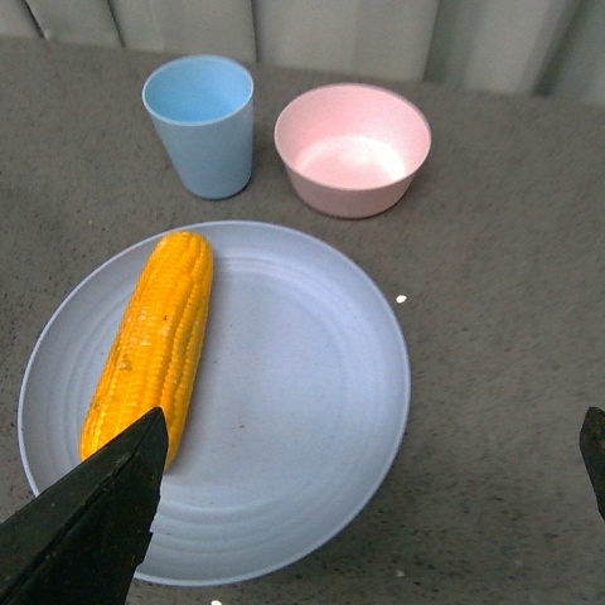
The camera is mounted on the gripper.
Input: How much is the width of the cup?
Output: About 66 mm
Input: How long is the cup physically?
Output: About 100 mm
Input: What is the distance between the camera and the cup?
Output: About 381 mm
